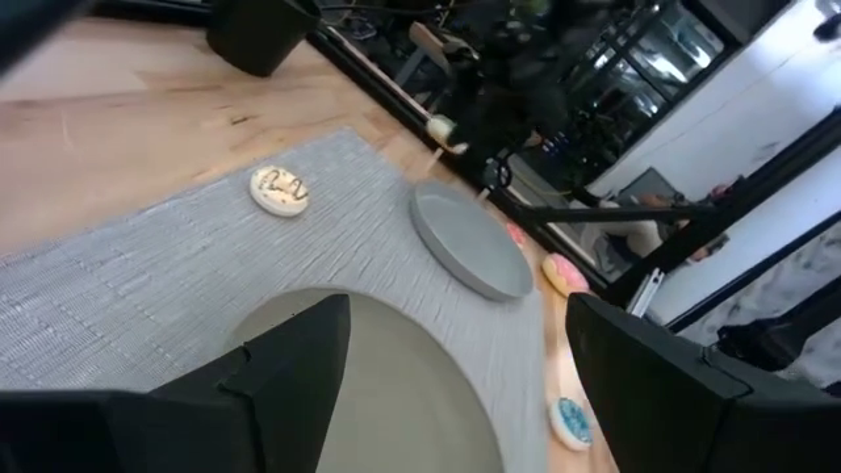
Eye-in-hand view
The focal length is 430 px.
planar gripper move to the plate at pixel (410, 425)	1.9 cm to the left, 15.8 cm down
gap fingertips the white-iced sprinkled donut at pixel (279, 189)	28.2 cm
tool tip to the plate at pixel (410, 425) along axis	12.9 cm
